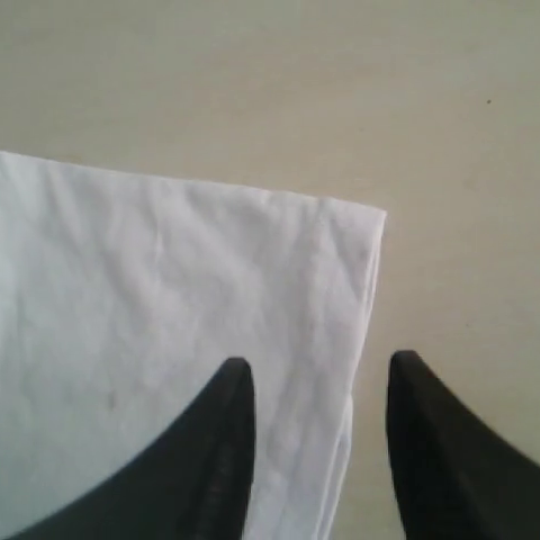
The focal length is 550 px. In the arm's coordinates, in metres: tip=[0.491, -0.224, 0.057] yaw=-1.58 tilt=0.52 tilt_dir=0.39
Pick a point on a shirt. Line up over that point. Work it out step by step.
Shirt: pixel (128, 293)
Where the gripper would land: (356, 370)
Gap right in the image ≈ -0.084 m
Gap up in the image ≈ 0.024 m
Image right, in the arm's axes = (cos(yaw), sin(yaw)) = (cos(-1.58), sin(-1.58)) = (-0.009, -1.000)
Image up, in the arm's axes = (-sin(yaw), cos(yaw)) = (1.000, -0.009)
Move = gap right · image right + gap up · image up = -0.084 · (-0.009, -1.000) + 0.024 · (1.000, -0.009) = (0.025, 0.084) m
Goal = tip + move = (0.491, -0.224) + (0.025, 0.084) = (0.516, -0.140) m
Distance to move = √(0.025² + 0.084²) = 0.088 m
Lined up to begin with (within 0.02 m)? 0.088 ≥ 0.02, so no
